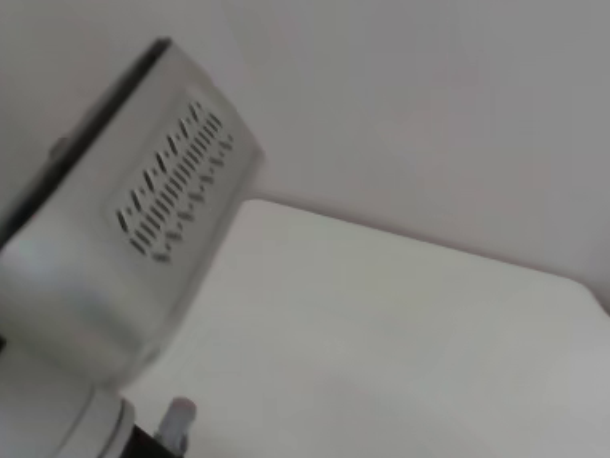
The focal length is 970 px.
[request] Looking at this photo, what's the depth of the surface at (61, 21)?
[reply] The camera's distance to the surface at (61, 21) comes out to 32.6in.
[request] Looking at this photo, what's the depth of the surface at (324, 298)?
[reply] The camera's distance to the surface at (324, 298) comes out to 27.6in.
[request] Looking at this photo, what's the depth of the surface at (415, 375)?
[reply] The camera's distance to the surface at (415, 375) comes out to 23.1in.
